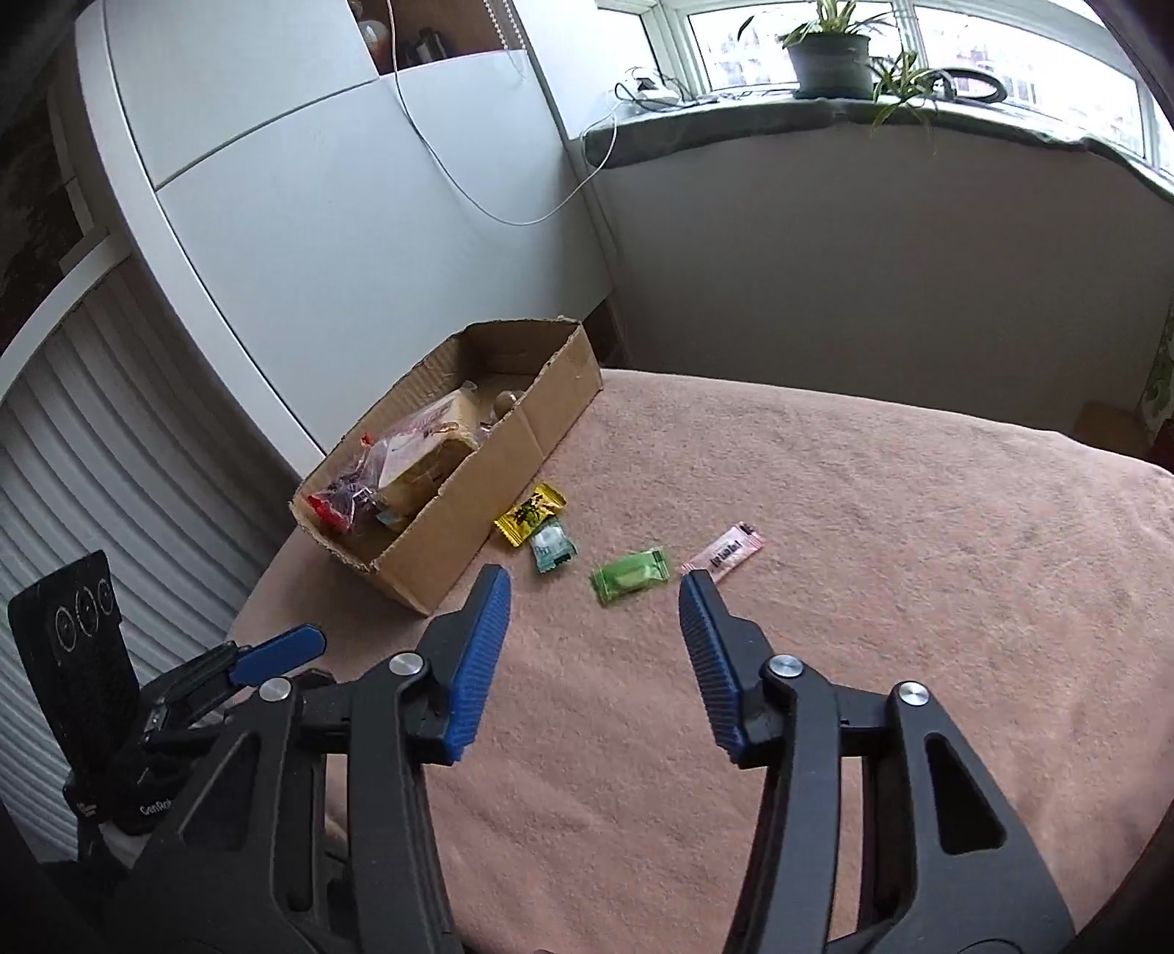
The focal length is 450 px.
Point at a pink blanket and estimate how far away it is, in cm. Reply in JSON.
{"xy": [633, 836], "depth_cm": 15.4}
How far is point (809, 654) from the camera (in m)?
0.193
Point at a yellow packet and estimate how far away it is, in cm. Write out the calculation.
Pixel: (519, 521)
Endpoints: (504, 535), (557, 491)
Size in the image = √((557 − 504)² + (535 − 491)²) = 69 px
Physical size ≈ 4.9 cm
Depth = focal length × physical size ÷ size in the image = 450 × 4.9 ÷ 69 = 32.0 cm
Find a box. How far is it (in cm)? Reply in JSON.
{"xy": [446, 528], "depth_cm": 27.8}
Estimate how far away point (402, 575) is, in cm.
25.6
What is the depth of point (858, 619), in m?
0.194
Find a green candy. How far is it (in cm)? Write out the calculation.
Pixel: (637, 571)
Endpoints: (593, 588), (666, 561)
Size in the image = √((666 − 593)² + (588 − 561)²) = 78 px
Physical size ≈ 4.6 cm
Depth = focal length × physical size ÷ size in the image = 450 × 4.6 ÷ 78 = 26.5 cm
